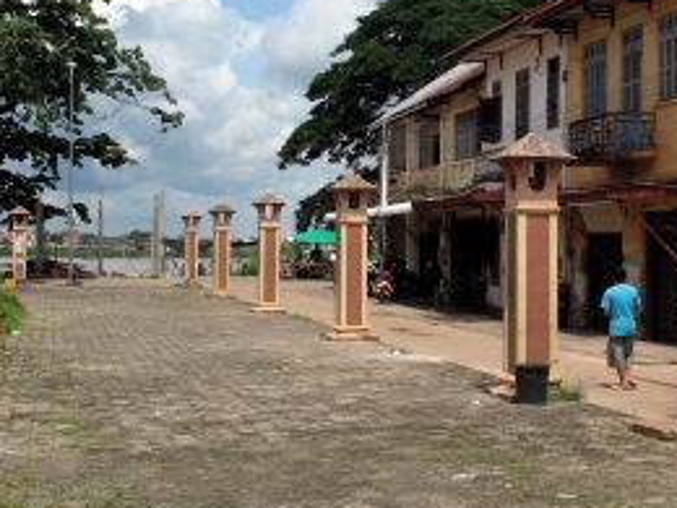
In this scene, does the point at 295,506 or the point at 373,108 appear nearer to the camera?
the point at 295,506

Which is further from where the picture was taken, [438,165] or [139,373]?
[438,165]

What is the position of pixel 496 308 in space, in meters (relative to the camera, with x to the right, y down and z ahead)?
(3.82, 1.33, 30.78)

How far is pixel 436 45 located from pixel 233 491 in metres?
40.0

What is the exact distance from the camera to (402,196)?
129 feet

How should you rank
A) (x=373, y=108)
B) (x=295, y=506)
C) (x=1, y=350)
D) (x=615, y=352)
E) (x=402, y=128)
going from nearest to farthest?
(x=295, y=506)
(x=615, y=352)
(x=1, y=350)
(x=402, y=128)
(x=373, y=108)

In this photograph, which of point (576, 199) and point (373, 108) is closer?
point (576, 199)

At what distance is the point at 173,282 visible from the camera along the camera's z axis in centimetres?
4676

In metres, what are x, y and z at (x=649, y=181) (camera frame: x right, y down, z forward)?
(5.45, -1.28, 21.95)

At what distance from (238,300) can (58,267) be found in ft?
58.3

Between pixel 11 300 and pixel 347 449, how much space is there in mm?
20421

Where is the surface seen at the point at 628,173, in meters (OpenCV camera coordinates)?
(5.32, -1.48, 23.00)

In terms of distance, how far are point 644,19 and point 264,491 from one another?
51.8ft

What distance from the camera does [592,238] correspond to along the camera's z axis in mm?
24928

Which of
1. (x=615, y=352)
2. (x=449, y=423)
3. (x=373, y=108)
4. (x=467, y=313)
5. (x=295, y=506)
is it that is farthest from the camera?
(x=373, y=108)

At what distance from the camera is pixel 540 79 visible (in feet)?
89.8

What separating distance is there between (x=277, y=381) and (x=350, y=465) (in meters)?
5.82

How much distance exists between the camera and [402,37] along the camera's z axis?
162 ft

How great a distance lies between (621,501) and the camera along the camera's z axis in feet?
27.7

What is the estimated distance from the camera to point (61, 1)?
39.8 metres

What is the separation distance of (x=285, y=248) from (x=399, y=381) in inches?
1755

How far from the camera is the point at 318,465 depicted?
32.8ft

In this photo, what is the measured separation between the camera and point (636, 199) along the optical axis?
21054 millimetres
